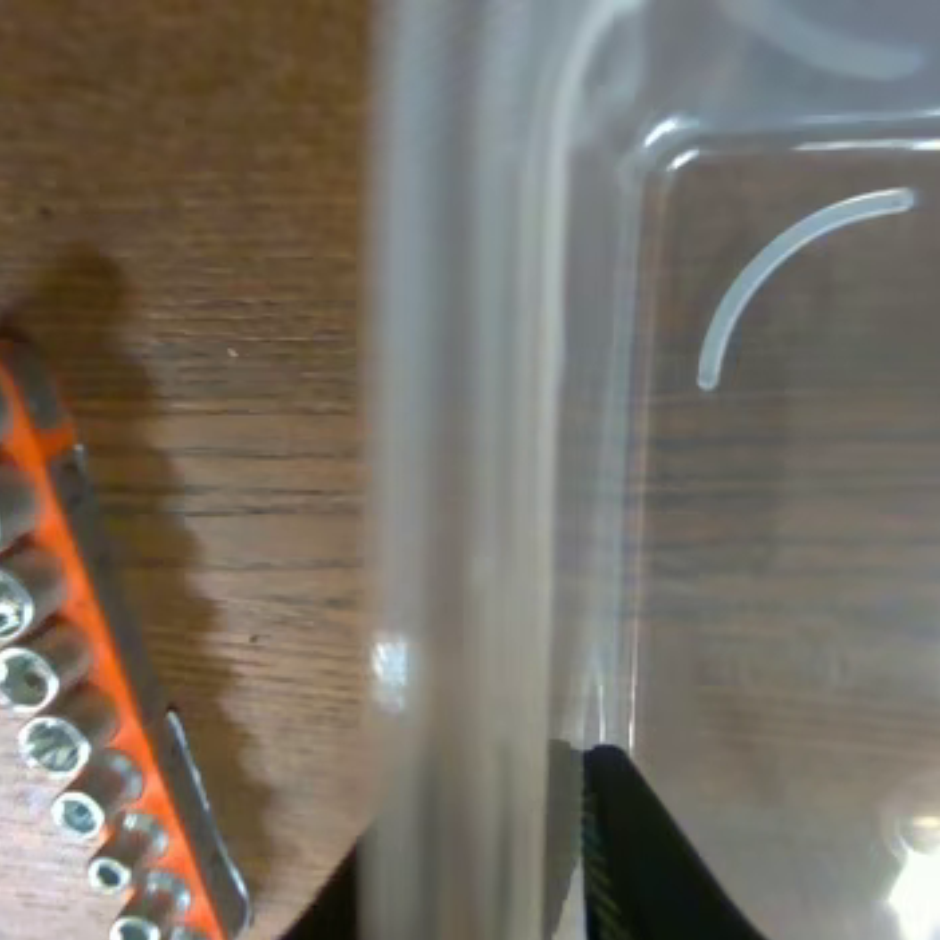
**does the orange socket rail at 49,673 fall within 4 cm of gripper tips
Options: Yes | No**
No

